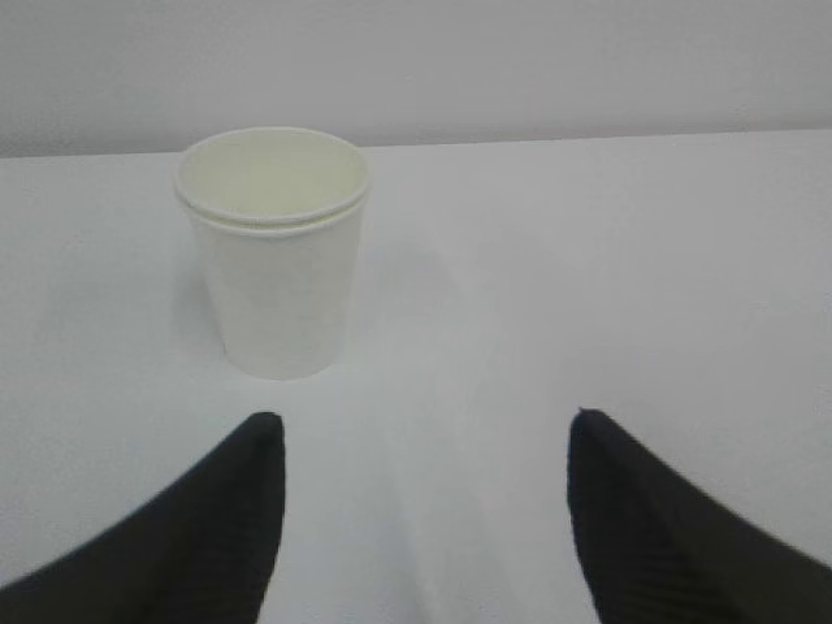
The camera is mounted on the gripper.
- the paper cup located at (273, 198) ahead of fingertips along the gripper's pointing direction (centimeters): 16.0
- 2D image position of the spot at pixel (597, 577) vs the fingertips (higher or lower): lower
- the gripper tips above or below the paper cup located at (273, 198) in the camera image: below
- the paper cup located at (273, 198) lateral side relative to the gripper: left
